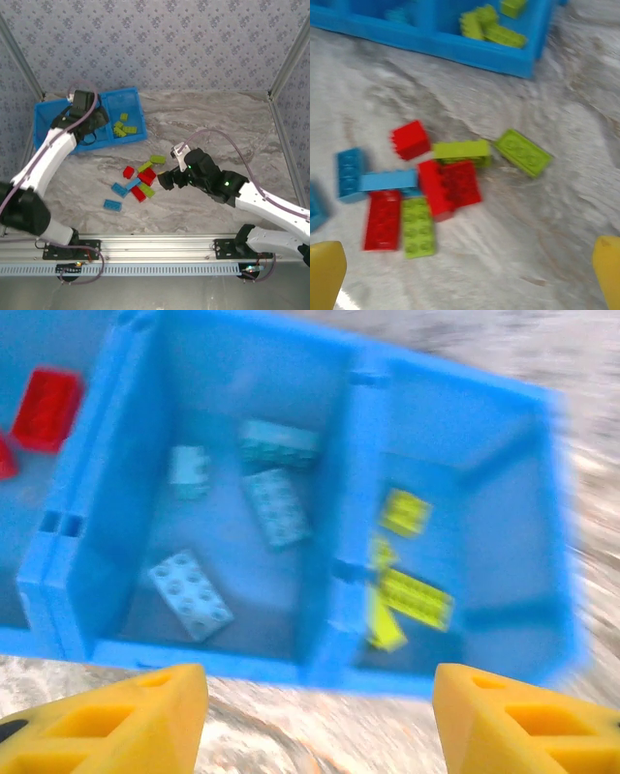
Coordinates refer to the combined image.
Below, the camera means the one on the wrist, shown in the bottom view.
distance camera the red brick seen at 43,404
Answer:
29 cm
Please give distance of the red brick seen at 43,404 from point 233,508.
Answer:
16 cm
Given 49 cm, is point 488,397 nearer the camera than that? Return a boolean.
Answer:
true
Taking 3 cm as the threshold, is point 73,751 beyond it from the camera? Return a boolean.
Answer:
true
Determine whether point 7,501 is positioned at a distance of less than 50 cm from the camera. Return a boolean.
Answer:
true
What's the z-distance of point 26,544 from the camera?
Answer:
28 cm
